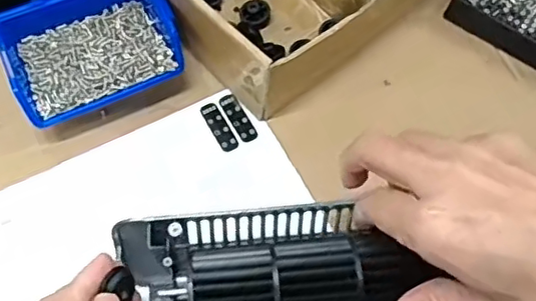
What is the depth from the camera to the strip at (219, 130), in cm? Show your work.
Edge pixels: (206, 104), (232, 150)
Real size parallel to the image plane: about 3.6 cm
Size in pixels = sqrt((232 - 206)^2 + (150 - 104)^2) = 53 px
Focal length: about 600 px
Distance = focal length * real size / size in pixels = 600 * 3.6 / 53 = 40.8 cm
